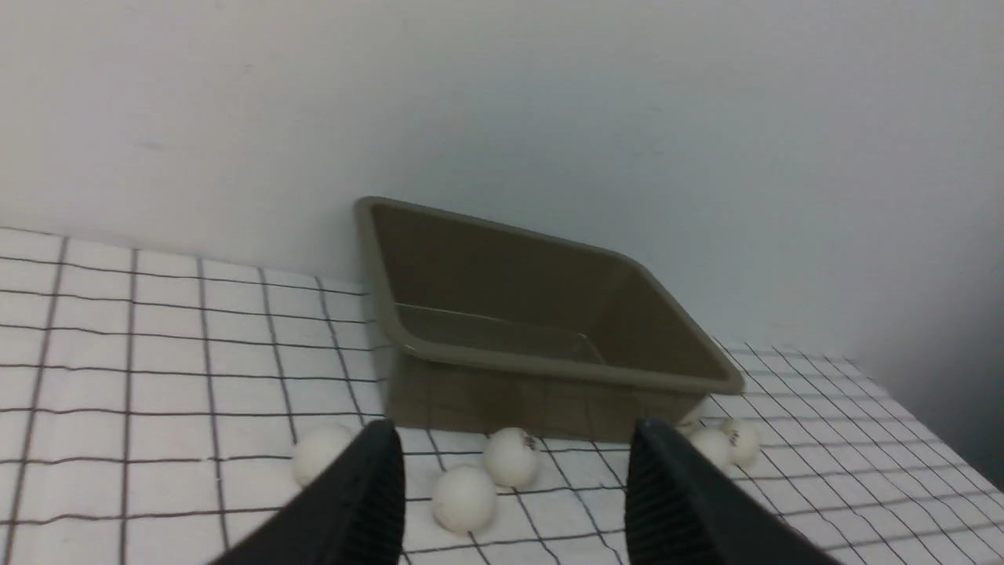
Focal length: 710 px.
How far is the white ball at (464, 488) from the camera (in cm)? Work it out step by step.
True size ≈ 3.9 cm
Opposite edges: (464, 464), (464, 531)
Apparent size = 531 - 464 = 67 px
Distance = focal length · true size / apparent size = 710 · 3.9 / 67 = 41.3 cm
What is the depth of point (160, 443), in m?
0.41
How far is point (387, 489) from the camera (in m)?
0.10
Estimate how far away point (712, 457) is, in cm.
58.2
